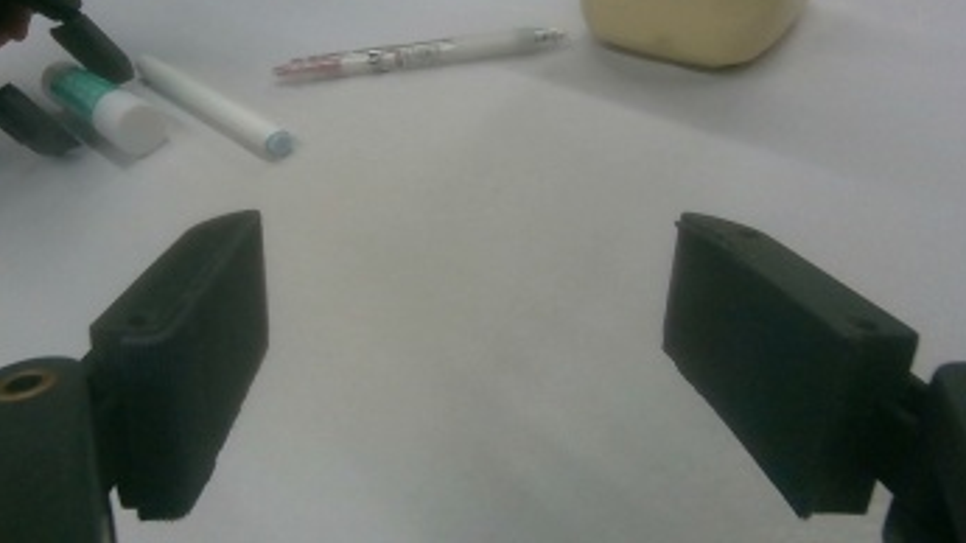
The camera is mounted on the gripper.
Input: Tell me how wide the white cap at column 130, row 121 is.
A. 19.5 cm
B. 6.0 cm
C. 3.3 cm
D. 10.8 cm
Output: C. 3.3 cm
